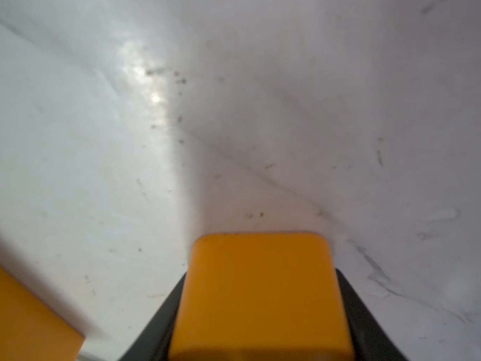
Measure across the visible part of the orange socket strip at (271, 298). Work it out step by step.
Physical span ≈ 4.6 cm
Edges: (181, 298), (341, 298)
Span in the image = 341 - 181 = 160 px
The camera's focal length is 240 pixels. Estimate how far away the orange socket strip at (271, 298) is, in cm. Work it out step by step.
Distance = focal length × physical span / span in the image = 240 × 4.6 / 160 = 6.9 cm
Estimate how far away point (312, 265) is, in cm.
7.4
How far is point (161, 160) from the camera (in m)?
0.06
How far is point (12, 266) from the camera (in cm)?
9.0
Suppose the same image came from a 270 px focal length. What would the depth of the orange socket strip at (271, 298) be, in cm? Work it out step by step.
Distance = focal length × physical span / span in the image = 270 × 4.6 / 160 = 7.8 cm
